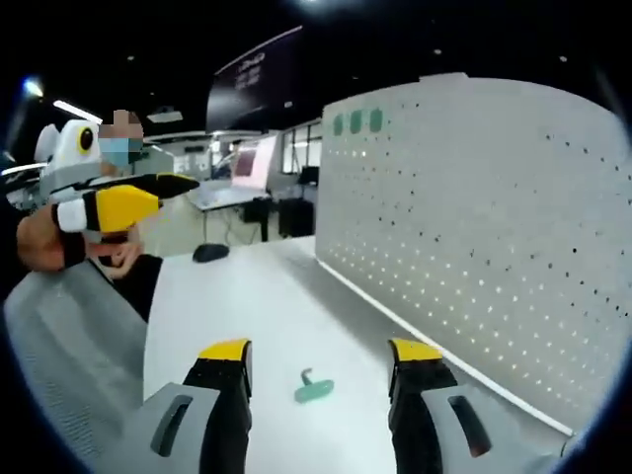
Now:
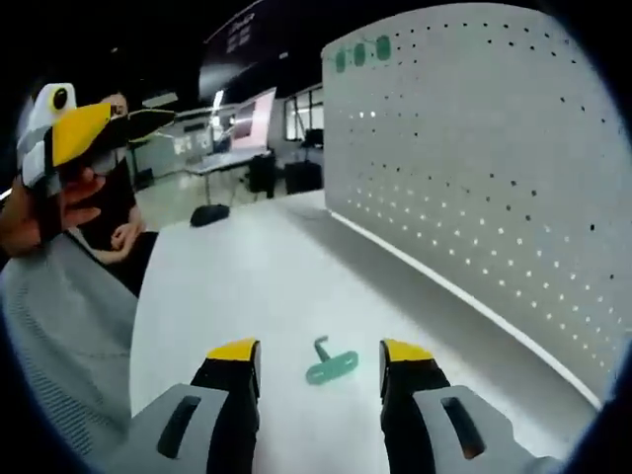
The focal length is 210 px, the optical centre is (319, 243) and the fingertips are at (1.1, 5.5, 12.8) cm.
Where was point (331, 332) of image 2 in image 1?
[315, 365]
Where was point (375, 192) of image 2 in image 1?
[366, 253]
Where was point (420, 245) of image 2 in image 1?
[404, 305]
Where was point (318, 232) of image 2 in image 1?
[307, 280]
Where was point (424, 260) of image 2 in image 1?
[405, 317]
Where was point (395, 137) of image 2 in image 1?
[389, 201]
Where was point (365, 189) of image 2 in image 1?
[356, 248]
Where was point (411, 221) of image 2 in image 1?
[398, 285]
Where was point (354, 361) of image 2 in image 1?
[329, 387]
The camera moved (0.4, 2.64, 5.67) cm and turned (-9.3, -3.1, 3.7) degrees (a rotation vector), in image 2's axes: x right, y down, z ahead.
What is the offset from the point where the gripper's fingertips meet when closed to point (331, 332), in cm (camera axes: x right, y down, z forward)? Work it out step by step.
Same point in image 1: (315, 365)
Lens distortion: too large to triangulate
Depth by eye ~ 18.9 cm
Right of the camera ~ 1.2 cm
Down from the camera ~ 8.5 cm
From the fingertips = (right, down, depth) - fingertips = (1.2, 8.5, 18.9) - (1.1, 5.5, 12.8) = (0.1, 3.0, 6.1) cm
Between the fingers? no
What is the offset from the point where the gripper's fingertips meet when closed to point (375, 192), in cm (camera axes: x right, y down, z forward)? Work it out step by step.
Same point in image 1: (366, 253)
Lens distortion: too large to triangulate
Depth by eye ~ 30.5 cm
Right of the camera ~ 8.6 cm
Down from the camera ~ -7.9 cm
From the fingertips = (right, down, depth) - fingertips = (8.6, -7.9, 30.5) - (1.1, 5.5, 12.8) = (7.5, -13.4, 17.7) cm
Between the fingers? no
